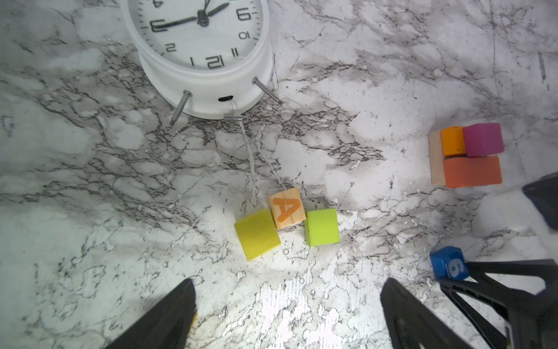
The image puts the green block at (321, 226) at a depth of 0.184 m.
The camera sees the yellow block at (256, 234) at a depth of 0.157 m.
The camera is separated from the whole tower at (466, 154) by 0.213 m.
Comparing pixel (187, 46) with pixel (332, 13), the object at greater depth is pixel (332, 13).
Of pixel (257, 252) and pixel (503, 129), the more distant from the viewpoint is pixel (503, 129).
